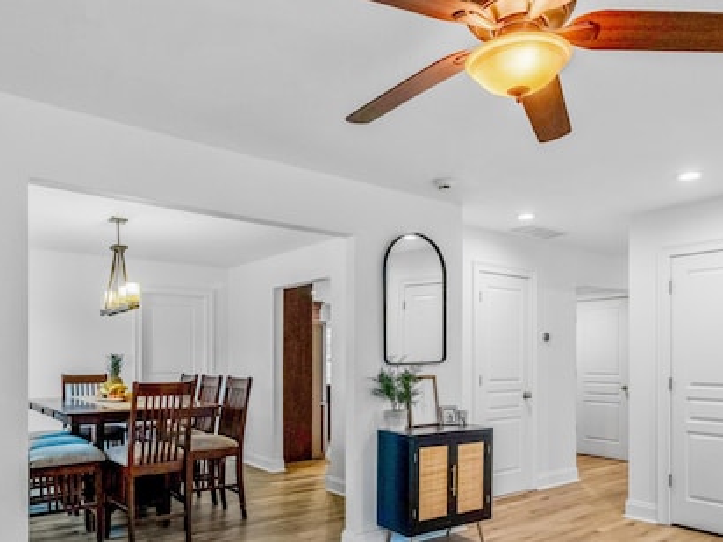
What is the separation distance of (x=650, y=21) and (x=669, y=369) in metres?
3.90

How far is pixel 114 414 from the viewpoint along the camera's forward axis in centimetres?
464

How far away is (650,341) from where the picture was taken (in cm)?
492

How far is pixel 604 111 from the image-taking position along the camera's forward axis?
9.68 ft

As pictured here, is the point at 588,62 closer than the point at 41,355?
Yes

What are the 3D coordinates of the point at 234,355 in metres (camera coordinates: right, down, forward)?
(-1.52, 1.00, 7.93)

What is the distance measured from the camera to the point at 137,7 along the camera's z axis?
2.10 metres

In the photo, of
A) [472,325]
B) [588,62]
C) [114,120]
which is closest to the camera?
[588,62]

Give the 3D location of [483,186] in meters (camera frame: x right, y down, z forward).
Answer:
(0.82, -0.57, 4.34)

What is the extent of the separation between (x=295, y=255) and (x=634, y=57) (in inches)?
188

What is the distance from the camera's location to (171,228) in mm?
5718

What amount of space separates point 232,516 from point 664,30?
4655 millimetres

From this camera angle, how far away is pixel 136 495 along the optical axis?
16.2ft

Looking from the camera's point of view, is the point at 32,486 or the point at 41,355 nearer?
the point at 32,486

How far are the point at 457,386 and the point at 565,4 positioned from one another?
11.6 feet

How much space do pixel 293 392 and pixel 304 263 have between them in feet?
5.02

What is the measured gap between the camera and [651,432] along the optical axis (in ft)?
16.1

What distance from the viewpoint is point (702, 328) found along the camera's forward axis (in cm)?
461

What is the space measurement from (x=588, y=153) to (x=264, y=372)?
469 cm

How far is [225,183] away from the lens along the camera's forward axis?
3577mm

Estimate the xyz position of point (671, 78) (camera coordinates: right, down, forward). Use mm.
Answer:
(1251, -780, 2580)

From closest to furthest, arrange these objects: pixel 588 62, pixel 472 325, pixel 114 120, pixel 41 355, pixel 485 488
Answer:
pixel 588 62 < pixel 114 120 < pixel 485 488 < pixel 472 325 < pixel 41 355

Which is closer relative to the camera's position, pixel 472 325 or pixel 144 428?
pixel 144 428
